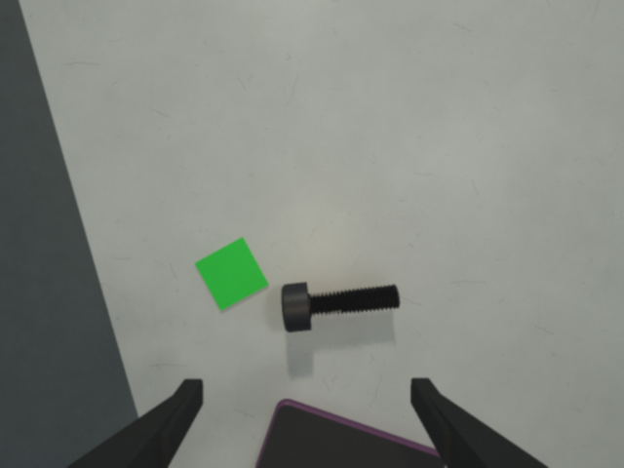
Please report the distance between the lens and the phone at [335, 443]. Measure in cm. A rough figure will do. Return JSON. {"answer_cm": 27}
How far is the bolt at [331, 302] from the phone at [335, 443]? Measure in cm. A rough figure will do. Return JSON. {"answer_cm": 12}
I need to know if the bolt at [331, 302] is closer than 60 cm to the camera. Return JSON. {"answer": true}
